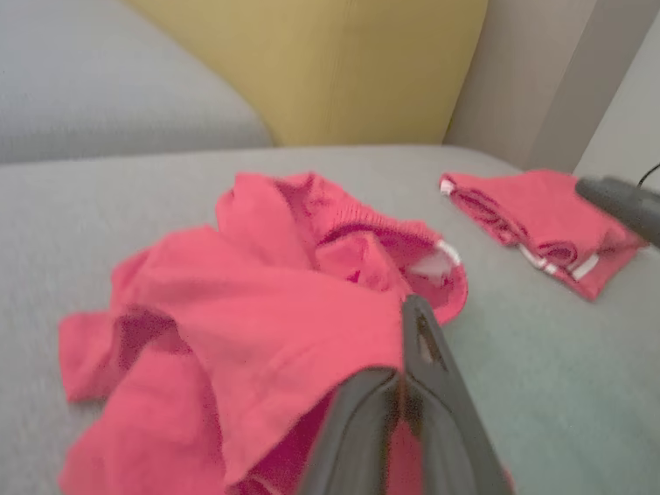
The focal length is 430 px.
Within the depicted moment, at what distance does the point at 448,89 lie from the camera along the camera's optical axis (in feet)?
2.382

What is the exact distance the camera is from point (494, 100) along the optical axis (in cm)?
74.0

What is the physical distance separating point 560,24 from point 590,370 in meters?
0.583

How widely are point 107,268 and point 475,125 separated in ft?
2.268

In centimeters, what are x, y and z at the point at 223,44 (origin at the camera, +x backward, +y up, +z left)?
(-81.5, 36.3, 18.6)

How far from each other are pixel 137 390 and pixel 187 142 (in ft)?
1.520

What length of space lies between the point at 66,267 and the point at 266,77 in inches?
21.37

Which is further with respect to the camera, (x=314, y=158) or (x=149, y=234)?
(x=314, y=158)

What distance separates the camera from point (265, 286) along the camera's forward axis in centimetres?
15.1

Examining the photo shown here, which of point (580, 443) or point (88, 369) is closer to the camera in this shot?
point (88, 369)

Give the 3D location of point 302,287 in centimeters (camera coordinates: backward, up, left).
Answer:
(-14.7, -1.4, 0.9)

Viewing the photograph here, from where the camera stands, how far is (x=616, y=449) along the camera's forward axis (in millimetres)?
236

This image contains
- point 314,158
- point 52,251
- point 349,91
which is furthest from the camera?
point 349,91

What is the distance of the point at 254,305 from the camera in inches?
5.73

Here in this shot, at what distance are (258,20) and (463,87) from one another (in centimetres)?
36.8

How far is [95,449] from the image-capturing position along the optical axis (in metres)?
0.159

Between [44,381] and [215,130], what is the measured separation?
461 mm

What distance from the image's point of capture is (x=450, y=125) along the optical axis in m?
0.815

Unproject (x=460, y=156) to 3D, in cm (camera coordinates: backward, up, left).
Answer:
(-63.0, 13.9, -19.6)

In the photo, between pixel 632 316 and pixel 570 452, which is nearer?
pixel 570 452

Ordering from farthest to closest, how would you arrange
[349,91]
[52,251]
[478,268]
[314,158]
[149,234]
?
[349,91] → [314,158] → [478,268] → [149,234] → [52,251]

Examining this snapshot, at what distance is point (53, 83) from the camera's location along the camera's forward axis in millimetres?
549

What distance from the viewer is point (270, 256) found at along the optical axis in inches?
8.14
